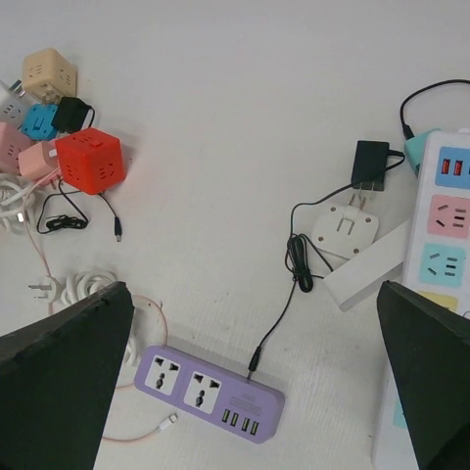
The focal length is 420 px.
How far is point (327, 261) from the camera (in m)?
0.45
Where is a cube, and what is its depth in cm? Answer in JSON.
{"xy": [90, 157], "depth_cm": 50.6}
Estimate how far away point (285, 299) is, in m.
0.46
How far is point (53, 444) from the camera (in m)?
0.09
